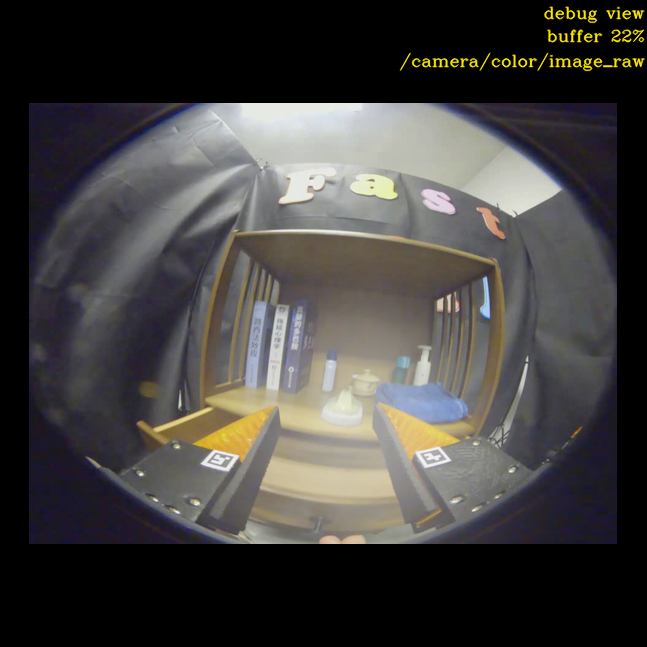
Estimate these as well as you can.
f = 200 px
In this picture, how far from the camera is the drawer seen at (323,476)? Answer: About 27.1cm
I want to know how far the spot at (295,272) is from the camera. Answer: About 59.3cm
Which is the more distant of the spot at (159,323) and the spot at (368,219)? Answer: The spot at (368,219)
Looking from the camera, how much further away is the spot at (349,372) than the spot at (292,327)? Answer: About 13.4cm
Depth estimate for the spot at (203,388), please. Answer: About 32.7cm
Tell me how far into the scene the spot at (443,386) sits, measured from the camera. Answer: About 47.3cm
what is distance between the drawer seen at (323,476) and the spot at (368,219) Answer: About 101.6cm
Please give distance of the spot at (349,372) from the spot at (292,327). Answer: About 28.3cm
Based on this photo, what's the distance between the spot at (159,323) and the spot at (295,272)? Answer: About 53.2cm
